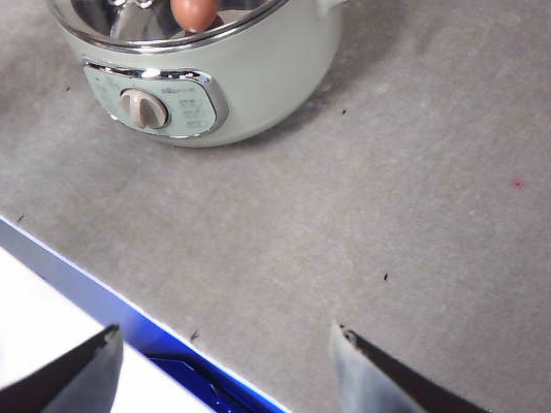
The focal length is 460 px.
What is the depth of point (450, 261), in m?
0.364
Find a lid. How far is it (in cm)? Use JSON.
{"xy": [120, 25], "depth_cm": 44.5}
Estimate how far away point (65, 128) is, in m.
0.489
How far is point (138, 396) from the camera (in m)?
0.367
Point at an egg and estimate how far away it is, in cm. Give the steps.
Position in the image: (191, 18)
Edges: (174, 16), (216, 16)
Size in pixels = 216 − 174 = 42 px
Actual size ≈ 3.7 cm
Distance = focal length × actual size ÷ size in pixels = 460 × 3.7 ÷ 42 = 40.5 cm
